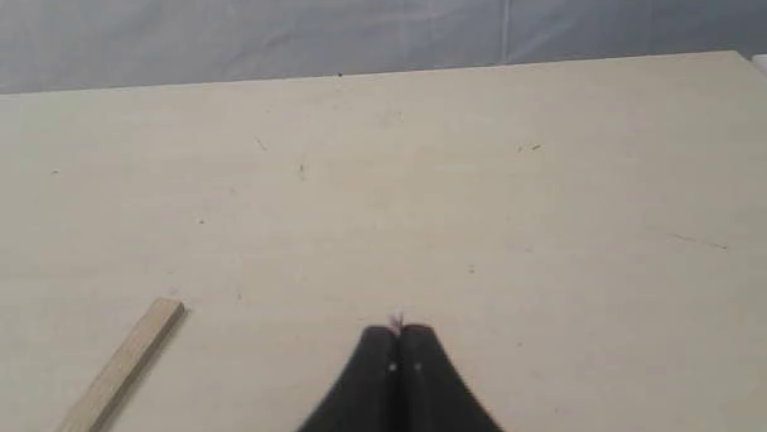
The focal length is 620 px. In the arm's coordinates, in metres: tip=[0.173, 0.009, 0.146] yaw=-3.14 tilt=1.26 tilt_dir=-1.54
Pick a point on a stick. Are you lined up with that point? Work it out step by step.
Stick: at (112, 380)
Spot straight below the gripper: below the image
Error right in the image ~ -0.169 m
Error up in the image ~ 0.137 m
Image right, in the arm's axes = (cos(yaw), sin(yaw)) = (cos(-3.14), sin(-3.14)) = (-1.000, -0.002)
Image up, in the arm's axes = (-sin(yaw), cos(yaw)) = (0.002, -1.000)
Move = error right * image right + error up * image up = -0.169 * (-1.000, -0.002) + 0.137 * (0.002, -1.000) = (0.169, -0.137) m
Goal = tip + move = (0.173, 0.009) + (0.169, -0.137) = (0.342, -0.128) m
Length of the move = sqrt(0.169**2 + (-0.137)**2) = 0.218 m
Lined up (within 0.02 m)? 0.218 >= 0.02, so no
